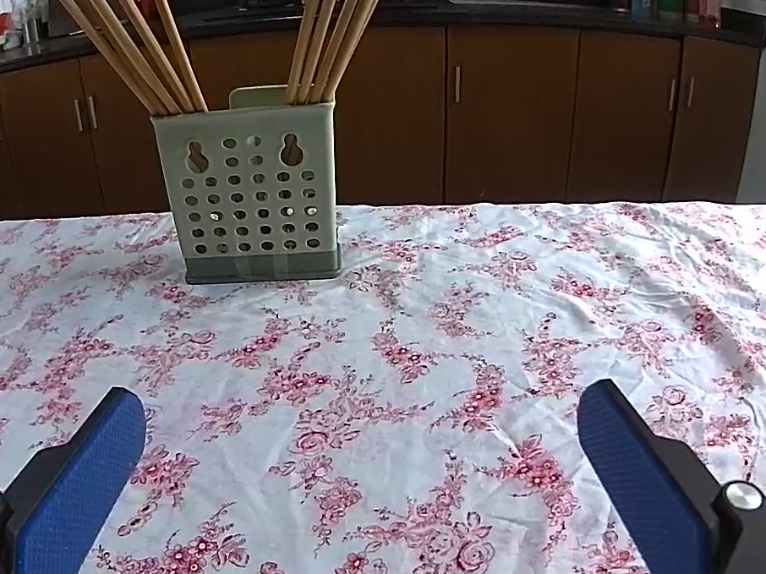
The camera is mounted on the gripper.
From the image, the width of the grey perforated utensil holder is estimated at 5.0 in.
Between the floral cloth and the grey perforated utensil holder, the one lying at greater depth is the grey perforated utensil holder.
The straight-line distance between the floral cloth @ (365, 561) and the grey perforated utensil holder @ (248, 172) is 10.5 in.
